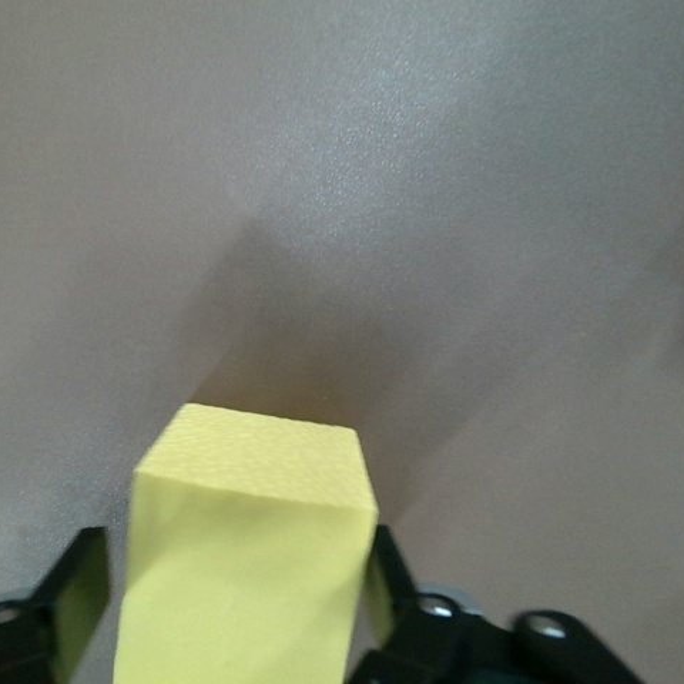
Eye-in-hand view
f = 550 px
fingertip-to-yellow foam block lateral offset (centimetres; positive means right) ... 0.6
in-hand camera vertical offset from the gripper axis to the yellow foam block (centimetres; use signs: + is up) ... 1.9
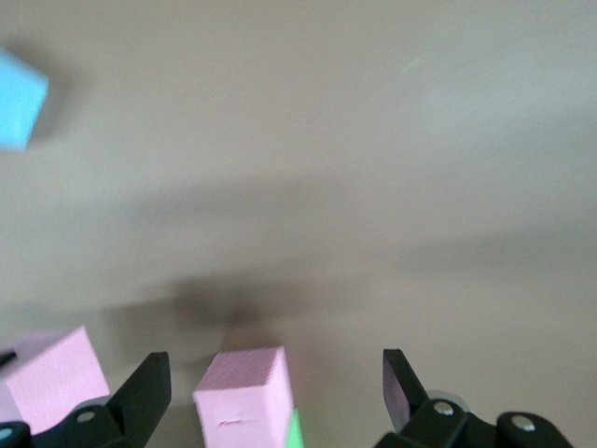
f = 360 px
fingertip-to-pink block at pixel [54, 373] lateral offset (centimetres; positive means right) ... -17.1
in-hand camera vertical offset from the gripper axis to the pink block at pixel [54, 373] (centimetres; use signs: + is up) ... -6.1
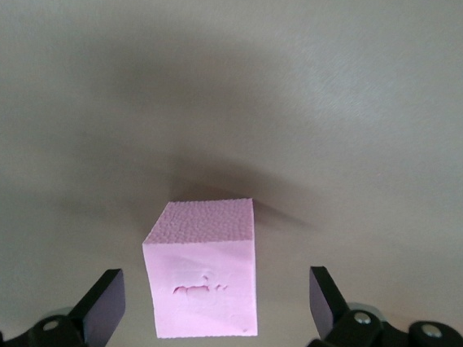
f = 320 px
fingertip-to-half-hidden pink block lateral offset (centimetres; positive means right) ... -0.8
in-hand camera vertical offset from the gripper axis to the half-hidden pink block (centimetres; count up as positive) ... 1.7
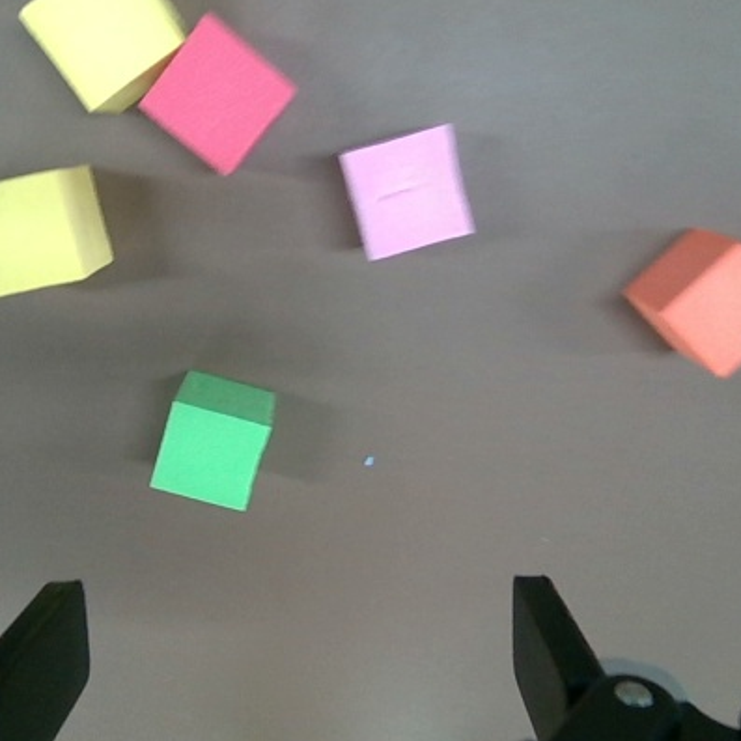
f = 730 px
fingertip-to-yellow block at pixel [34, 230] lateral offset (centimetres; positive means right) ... -16.2
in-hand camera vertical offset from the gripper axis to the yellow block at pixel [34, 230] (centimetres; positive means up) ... 8.6
